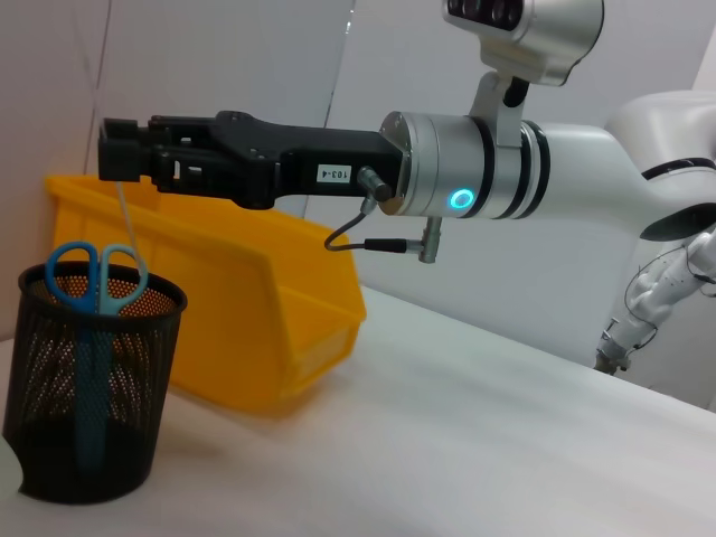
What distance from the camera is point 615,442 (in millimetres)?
603

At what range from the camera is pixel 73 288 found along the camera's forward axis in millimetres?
388

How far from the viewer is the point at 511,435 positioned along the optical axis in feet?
1.85

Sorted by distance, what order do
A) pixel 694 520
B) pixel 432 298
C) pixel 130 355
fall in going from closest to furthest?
1. pixel 130 355
2. pixel 694 520
3. pixel 432 298

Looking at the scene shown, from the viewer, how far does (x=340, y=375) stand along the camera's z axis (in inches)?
23.31

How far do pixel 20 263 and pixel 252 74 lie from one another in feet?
1.00

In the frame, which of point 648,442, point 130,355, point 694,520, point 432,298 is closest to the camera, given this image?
point 130,355

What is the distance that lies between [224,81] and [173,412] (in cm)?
33.0

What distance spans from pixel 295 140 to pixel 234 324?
143 mm

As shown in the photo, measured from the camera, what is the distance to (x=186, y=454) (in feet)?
1.37

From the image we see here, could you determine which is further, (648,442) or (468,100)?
(468,100)

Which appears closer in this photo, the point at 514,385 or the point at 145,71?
the point at 145,71

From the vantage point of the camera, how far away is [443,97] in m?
0.82

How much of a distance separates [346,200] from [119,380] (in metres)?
0.57

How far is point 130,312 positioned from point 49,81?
181 mm

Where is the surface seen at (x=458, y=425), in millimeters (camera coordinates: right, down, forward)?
(87, 125, 554)

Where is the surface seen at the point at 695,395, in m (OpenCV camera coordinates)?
(1.189, 0.428, 2.376)

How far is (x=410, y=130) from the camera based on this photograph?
0.39 m

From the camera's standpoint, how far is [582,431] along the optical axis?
607 mm

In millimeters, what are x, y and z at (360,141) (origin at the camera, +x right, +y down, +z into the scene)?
(6, -75, 390)

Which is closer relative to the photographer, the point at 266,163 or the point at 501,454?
the point at 266,163

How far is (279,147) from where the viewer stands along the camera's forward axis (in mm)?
373

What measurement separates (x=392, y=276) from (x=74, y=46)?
498mm
